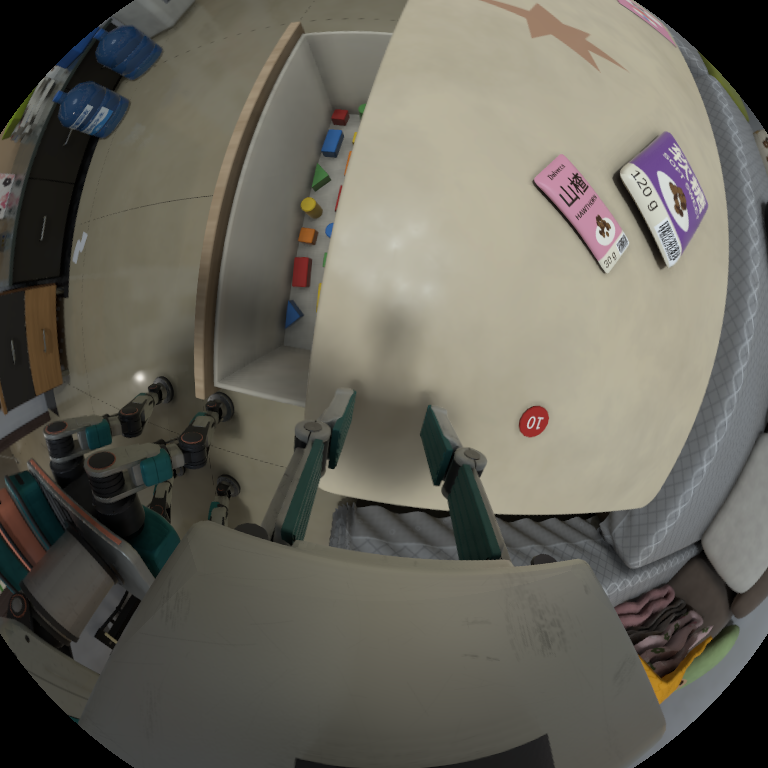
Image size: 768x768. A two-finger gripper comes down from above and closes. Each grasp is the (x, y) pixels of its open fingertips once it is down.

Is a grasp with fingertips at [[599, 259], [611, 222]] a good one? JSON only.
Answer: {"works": false, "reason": "too_narrow"}

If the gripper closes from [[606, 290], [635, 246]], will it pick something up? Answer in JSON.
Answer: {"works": false, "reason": "misses"}

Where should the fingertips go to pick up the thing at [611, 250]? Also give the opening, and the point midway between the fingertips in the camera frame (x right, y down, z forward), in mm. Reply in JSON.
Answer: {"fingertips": [[567, 234], [601, 193]], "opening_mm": 78, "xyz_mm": [197, -167, 181]}

